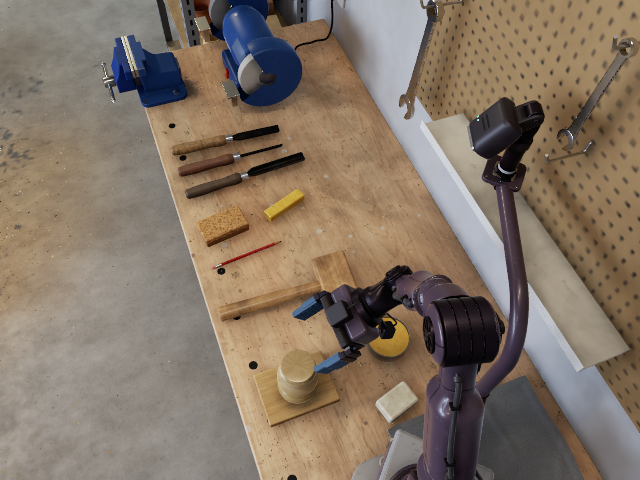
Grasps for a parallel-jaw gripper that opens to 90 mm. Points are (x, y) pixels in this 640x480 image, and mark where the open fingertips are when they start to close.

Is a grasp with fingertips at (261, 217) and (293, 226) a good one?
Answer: No

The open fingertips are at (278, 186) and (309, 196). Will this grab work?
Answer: No

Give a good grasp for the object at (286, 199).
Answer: [[283, 194], [284, 220]]

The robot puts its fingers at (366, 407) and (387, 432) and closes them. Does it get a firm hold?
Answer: No

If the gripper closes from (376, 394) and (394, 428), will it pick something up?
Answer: Yes

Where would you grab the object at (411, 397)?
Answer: [[385, 389], [408, 417]]

